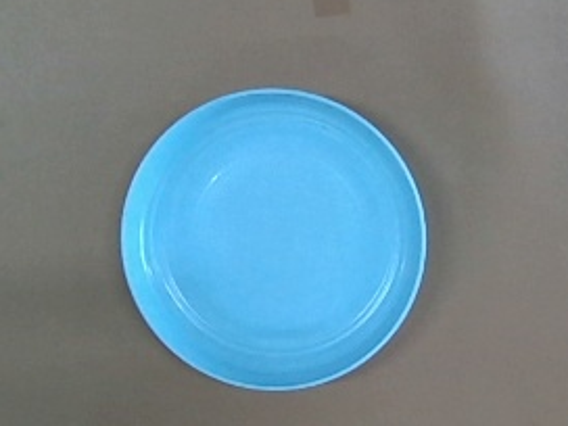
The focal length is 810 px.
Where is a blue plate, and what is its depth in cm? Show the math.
Location: (270, 224)
Edge pixels: (122, 240), (424, 240)
Span in the image = 424 − 122 = 302 px
Physical span ≈ 19.7 cm
Distance from the camera = focal length × physical span ÷ span in the image = 810 × 19.7 ÷ 302 = 52.8 cm
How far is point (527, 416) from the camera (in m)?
0.567
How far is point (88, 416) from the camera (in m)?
0.558
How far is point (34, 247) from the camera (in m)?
0.547
